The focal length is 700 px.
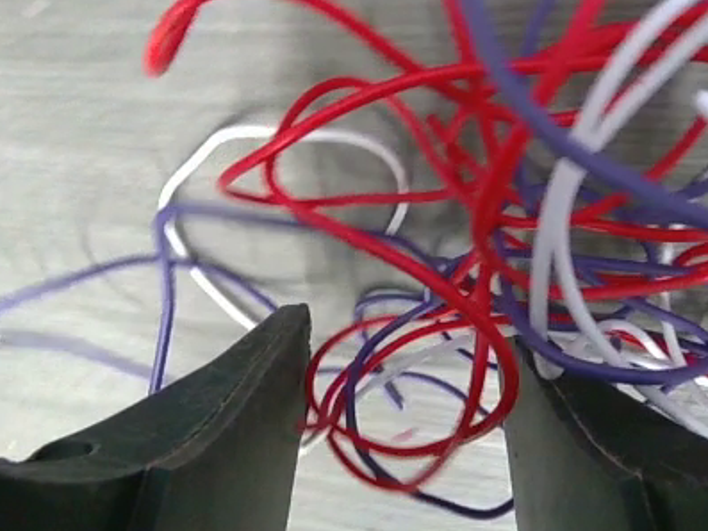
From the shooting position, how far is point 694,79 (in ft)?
0.338

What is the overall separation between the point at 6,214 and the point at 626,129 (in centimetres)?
14.3

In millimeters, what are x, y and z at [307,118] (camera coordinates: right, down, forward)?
(-8, -25, 119)

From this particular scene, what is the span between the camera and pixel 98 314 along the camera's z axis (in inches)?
7.61

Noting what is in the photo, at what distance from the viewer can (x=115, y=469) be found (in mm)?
65

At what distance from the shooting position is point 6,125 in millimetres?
152

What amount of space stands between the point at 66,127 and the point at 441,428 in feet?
0.378

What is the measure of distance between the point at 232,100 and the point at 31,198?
66mm

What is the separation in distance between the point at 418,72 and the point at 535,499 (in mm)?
67

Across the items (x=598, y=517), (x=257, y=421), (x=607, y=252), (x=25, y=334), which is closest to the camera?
(x=598, y=517)

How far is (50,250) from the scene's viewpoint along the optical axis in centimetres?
17.9

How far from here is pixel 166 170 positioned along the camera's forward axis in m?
0.147

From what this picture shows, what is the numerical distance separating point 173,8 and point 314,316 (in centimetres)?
7.6

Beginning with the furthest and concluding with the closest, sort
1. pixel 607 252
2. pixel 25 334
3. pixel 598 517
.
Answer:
pixel 25 334 → pixel 607 252 → pixel 598 517

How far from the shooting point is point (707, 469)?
2.60 inches

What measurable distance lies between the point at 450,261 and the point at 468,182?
21mm

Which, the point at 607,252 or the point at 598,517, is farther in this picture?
the point at 607,252

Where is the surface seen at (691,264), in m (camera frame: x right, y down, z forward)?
(0.057, 0.000, 0.114)

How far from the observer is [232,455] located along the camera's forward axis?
0.091 meters

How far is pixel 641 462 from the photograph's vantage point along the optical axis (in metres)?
0.070

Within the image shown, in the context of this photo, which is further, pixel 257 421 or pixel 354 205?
pixel 354 205

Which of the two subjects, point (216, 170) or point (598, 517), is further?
point (216, 170)

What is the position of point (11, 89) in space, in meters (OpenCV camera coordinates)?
(-0.068, -0.035, 0.144)
